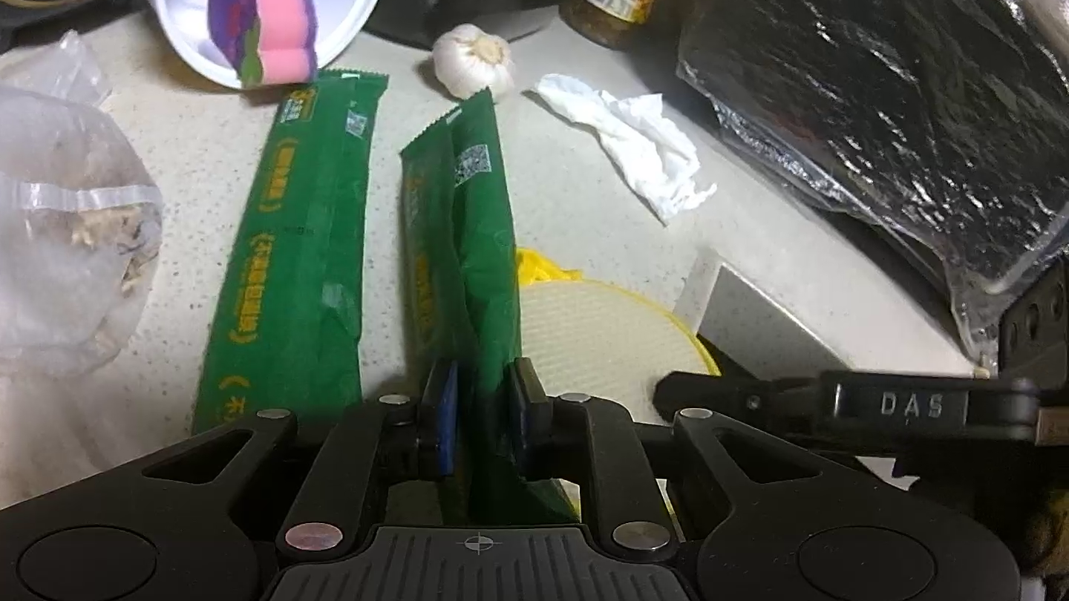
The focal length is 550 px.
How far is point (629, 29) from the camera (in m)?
0.483
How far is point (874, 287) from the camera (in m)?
0.361
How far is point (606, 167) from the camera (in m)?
0.333
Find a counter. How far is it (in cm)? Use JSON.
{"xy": [624, 227], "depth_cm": 29.0}
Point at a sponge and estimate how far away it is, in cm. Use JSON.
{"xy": [268, 4], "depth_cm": 23.3}
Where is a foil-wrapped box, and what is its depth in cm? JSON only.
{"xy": [869, 79], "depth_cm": 33.5}
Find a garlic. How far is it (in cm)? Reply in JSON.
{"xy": [476, 60], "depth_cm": 31.6}
